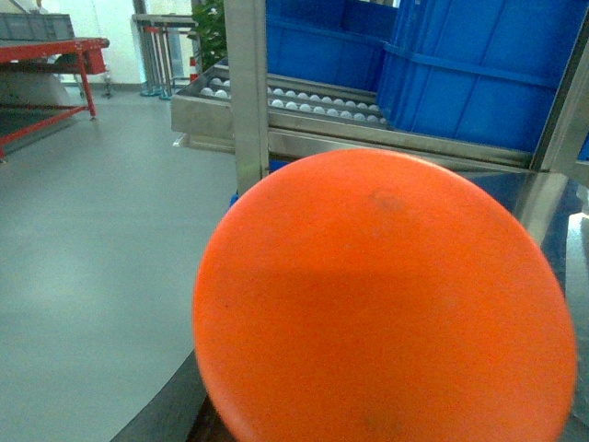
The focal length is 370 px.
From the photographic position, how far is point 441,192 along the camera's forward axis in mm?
71

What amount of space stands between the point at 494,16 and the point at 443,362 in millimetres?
855

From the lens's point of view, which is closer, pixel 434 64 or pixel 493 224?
pixel 493 224

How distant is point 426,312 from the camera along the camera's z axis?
64mm

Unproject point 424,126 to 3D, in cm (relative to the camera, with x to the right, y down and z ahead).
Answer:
(27.6, -22.6, 82.3)

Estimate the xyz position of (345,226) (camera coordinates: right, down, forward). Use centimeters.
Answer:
(0.8, 0.0, 6.8)

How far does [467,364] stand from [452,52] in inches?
32.72

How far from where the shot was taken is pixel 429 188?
0.233ft

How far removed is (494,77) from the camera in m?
0.763

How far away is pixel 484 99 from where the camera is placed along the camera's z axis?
0.787 meters

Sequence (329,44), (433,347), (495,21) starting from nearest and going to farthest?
(433,347)
(495,21)
(329,44)

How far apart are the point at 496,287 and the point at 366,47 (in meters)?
1.253

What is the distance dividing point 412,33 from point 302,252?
87.3cm

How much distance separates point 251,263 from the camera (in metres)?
0.069

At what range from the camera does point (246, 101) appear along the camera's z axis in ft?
2.230

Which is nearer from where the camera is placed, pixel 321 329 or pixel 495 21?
pixel 321 329

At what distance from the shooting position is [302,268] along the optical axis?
0.067 metres
